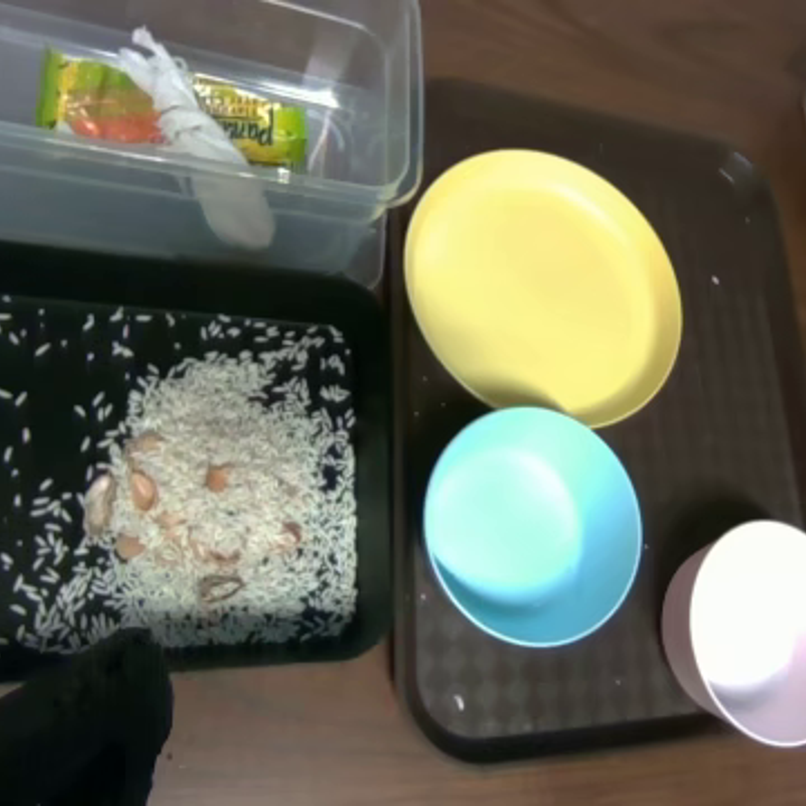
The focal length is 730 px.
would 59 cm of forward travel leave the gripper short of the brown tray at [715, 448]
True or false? false
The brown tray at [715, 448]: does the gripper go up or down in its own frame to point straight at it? down
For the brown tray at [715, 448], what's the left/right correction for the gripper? right: 5.8 in
